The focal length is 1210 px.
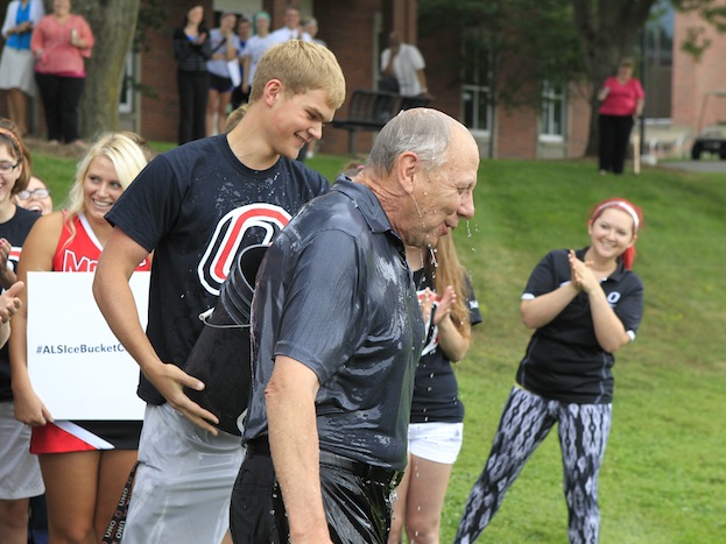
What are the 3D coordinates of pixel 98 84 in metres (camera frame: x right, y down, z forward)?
(-3.26, -2.31, 14.91)

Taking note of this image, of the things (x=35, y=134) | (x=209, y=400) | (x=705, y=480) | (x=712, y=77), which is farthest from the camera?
(x=712, y=77)

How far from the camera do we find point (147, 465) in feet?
13.4

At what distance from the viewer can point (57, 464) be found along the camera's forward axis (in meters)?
4.87

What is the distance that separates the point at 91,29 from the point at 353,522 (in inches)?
503

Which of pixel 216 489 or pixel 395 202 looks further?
pixel 216 489

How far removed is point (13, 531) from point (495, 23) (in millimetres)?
28668

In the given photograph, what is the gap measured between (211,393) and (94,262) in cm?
144

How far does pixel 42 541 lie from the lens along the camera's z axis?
20.0ft

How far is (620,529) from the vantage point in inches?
298

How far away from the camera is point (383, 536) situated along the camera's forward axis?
330 cm

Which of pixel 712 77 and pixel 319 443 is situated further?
pixel 712 77

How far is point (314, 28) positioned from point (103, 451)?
545 inches

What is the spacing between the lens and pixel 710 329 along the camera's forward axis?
15244mm

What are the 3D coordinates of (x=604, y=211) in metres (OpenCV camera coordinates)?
(1.27, -0.32, 6.40)

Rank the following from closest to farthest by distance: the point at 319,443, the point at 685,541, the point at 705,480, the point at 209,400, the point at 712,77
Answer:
1. the point at 319,443
2. the point at 209,400
3. the point at 685,541
4. the point at 705,480
5. the point at 712,77

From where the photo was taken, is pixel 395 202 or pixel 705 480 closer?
pixel 395 202

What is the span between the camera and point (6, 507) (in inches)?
216

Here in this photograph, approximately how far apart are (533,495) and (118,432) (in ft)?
13.4

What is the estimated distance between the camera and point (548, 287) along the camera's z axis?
255 inches

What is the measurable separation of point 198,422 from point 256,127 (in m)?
0.99

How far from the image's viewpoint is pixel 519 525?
752 centimetres

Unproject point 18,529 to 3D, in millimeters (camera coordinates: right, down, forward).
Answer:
(-1567, 1170, 5486)
